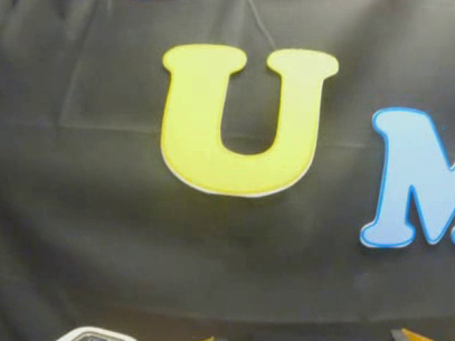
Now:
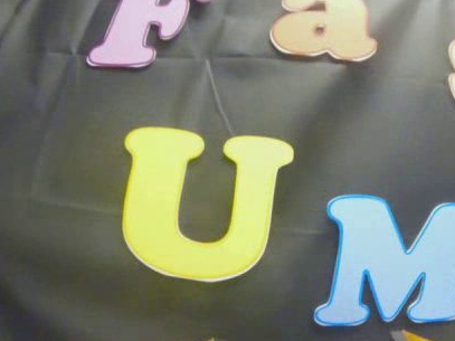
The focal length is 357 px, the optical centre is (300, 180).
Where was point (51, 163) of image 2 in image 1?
[81, 91]
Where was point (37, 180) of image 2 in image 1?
[65, 110]
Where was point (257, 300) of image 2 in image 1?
[302, 219]
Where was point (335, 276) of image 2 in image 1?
[382, 192]
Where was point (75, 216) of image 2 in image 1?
[107, 142]
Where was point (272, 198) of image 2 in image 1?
[318, 109]
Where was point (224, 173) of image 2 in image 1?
[268, 86]
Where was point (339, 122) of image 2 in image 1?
[380, 41]
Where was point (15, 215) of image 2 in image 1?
[41, 148]
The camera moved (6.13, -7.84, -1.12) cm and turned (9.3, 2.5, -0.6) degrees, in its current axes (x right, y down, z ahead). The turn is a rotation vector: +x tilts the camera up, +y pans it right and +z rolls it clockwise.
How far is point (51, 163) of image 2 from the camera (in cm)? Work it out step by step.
In image 1: (81, 91)
Lens distortion: too large to triangulate
Depth by eye ~ 69.3 cm
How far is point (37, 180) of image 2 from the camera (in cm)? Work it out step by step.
In image 1: (65, 110)
Lens distortion: too large to triangulate
Depth by eye ~ 68.0 cm
